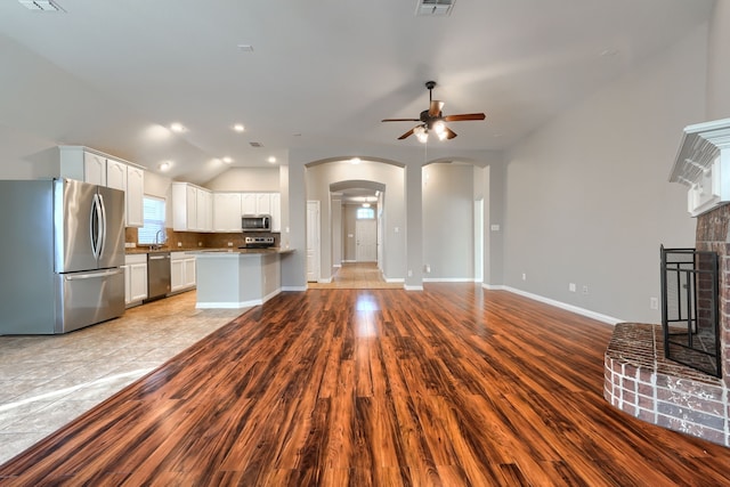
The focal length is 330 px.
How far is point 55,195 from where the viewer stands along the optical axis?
3.84m

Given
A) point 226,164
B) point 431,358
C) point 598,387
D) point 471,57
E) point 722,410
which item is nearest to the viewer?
point 722,410

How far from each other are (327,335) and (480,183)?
20.4ft

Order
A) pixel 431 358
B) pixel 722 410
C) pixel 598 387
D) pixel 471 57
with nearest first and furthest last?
pixel 722 410 < pixel 598 387 < pixel 431 358 < pixel 471 57

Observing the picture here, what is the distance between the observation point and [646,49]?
10.9 feet

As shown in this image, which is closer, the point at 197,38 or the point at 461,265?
the point at 197,38

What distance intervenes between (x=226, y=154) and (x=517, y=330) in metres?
6.87

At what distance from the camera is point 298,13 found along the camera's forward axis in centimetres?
284

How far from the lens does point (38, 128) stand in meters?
4.35

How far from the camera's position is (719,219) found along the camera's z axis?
1941 millimetres

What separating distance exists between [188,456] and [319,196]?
733 centimetres

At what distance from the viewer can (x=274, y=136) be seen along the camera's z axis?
6184mm

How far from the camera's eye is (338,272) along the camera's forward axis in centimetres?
1131

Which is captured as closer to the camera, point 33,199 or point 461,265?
point 33,199

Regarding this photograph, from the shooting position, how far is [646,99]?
3521mm

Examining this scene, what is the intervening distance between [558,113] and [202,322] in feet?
19.6

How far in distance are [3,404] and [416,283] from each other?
6.02 meters

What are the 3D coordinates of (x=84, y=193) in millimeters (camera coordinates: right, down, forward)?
(-3522, -631, 4148)

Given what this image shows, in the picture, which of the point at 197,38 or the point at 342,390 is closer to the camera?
the point at 342,390

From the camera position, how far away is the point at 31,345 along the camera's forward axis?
3.49 meters

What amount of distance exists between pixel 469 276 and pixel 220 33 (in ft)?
24.3

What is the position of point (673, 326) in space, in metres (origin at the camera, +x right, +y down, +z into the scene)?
(2.49, 0.67, 2.66)

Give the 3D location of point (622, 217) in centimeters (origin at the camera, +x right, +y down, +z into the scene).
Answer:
(301, -31, 387)
